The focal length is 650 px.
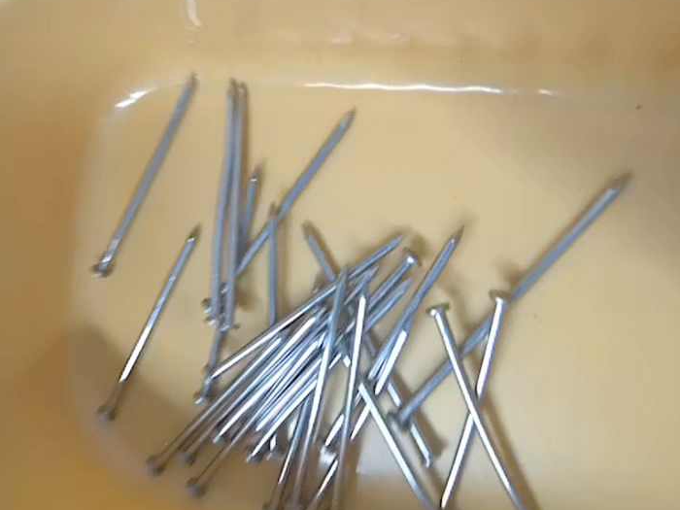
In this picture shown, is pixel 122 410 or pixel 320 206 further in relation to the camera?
pixel 122 410

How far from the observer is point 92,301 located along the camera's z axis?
22.7 centimetres

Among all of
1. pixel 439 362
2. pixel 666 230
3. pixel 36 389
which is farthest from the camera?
pixel 36 389

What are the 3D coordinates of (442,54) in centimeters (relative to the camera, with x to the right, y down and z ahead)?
(2.6, -4.9, 17.0)

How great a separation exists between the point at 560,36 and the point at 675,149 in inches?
1.62

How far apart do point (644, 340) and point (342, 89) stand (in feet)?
0.332

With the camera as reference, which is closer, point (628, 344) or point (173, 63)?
point (628, 344)

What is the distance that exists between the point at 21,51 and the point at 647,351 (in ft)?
0.593

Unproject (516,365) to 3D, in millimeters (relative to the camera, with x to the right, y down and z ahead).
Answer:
(46, 27, 179)

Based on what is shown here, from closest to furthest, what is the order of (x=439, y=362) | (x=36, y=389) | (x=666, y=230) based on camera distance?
(x=666, y=230), (x=439, y=362), (x=36, y=389)

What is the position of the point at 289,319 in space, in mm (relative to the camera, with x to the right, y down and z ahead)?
(-16, 18, 198)

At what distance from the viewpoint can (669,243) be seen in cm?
16.5

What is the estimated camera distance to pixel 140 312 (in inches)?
8.66

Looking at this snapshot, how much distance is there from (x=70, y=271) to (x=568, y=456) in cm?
16.9

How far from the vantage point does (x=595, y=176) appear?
0.169m

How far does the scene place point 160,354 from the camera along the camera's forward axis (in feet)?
0.716

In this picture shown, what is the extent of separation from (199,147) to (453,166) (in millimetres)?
81

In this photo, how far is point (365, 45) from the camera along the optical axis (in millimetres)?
173

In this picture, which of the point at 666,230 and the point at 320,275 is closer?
the point at 666,230

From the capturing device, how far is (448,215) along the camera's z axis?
0.598 ft

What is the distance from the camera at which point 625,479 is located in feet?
0.567

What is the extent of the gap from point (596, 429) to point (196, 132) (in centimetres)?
14.1

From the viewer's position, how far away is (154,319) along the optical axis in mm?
217
